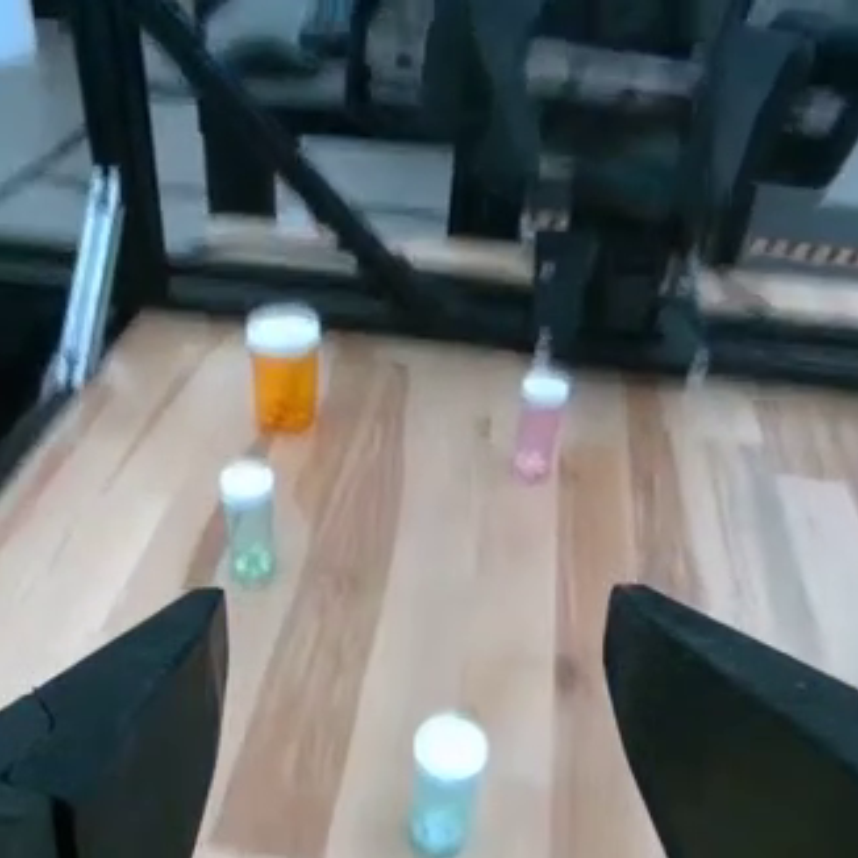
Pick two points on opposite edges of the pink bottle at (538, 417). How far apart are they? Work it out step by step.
Real size ≈ 7.0 cm
Opposite edges: (526, 479), (549, 369)
Apparent size = √((549 - 526)² + (479 - 369)²) = 112 px
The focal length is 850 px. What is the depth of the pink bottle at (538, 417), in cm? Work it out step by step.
Depth = focal length · real size / apparent size = 850 · 7.0 / 112 = 53.1 cm
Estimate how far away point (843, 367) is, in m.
0.595
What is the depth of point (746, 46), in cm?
27.7
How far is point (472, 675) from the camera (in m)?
0.406
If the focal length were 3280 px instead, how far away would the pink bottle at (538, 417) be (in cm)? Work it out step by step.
Depth = focal length · real size / apparent size = 3280 · 7.0 / 112 = 205.0 cm
